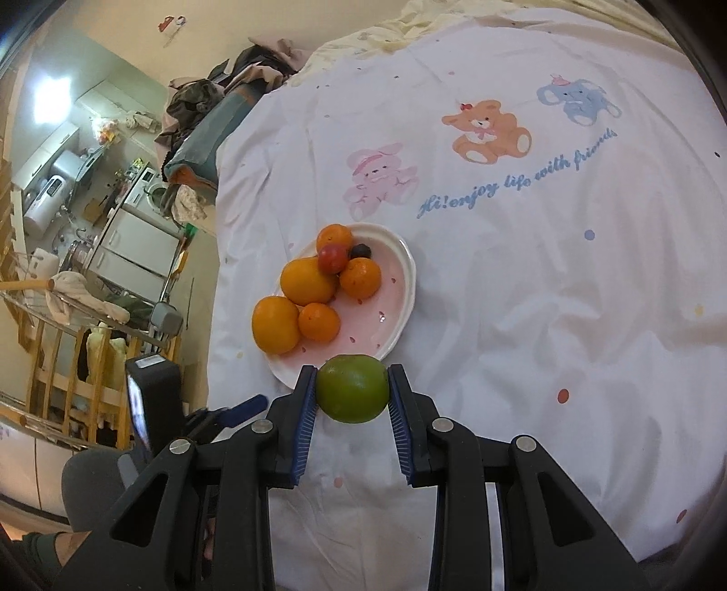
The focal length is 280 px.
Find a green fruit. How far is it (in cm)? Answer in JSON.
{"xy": [352, 384], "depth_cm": 10.5}
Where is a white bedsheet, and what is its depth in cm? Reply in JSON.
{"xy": [581, 277], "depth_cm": 17.1}
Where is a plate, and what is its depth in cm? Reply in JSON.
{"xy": [372, 325], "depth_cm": 28.3}
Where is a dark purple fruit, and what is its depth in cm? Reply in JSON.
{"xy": [359, 251], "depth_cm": 30.9}
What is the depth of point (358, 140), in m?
0.419
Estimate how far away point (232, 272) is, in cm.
41.9
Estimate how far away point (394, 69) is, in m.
0.465
